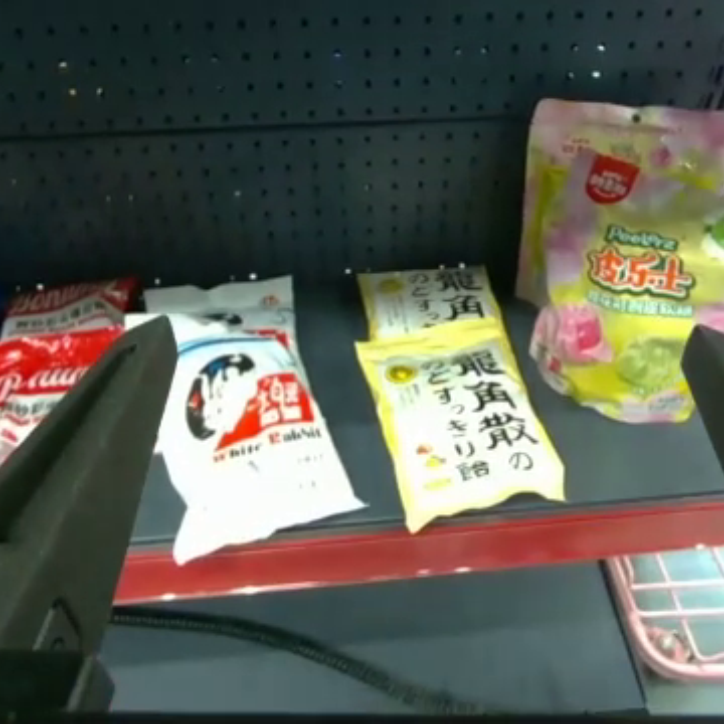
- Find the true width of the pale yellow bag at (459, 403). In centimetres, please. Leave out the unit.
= 11.7
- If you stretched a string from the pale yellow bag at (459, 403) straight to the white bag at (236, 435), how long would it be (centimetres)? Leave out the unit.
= 17.2
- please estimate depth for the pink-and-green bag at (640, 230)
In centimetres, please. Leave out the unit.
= 47.1
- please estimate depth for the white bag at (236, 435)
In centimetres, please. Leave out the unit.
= 47.7
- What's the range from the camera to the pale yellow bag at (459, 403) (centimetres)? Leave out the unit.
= 52.1
